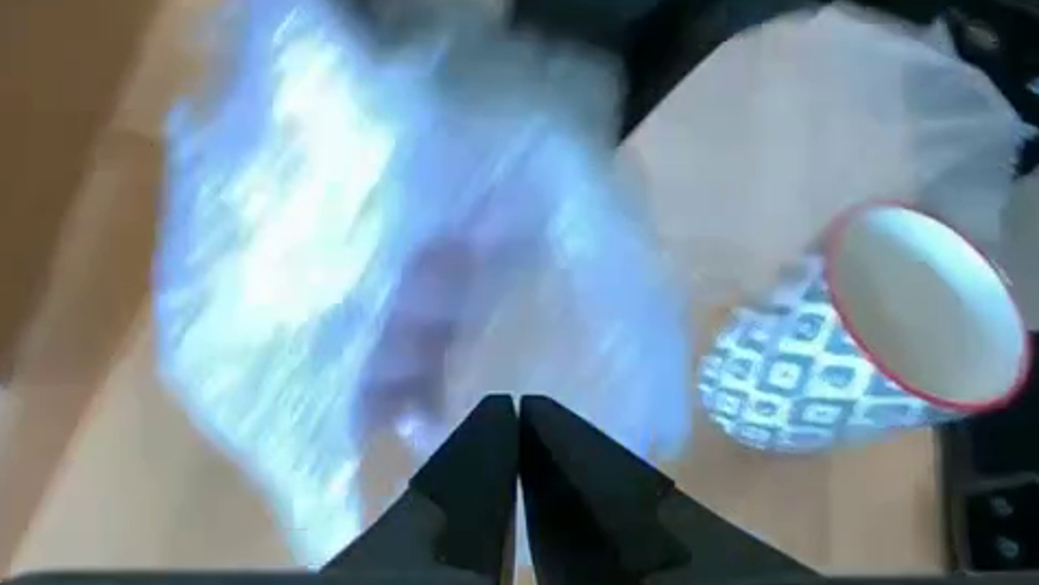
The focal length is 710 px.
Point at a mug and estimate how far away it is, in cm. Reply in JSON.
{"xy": [906, 287], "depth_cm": 27.5}
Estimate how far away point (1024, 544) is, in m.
0.307
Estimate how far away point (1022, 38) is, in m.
0.520
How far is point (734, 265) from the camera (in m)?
0.369
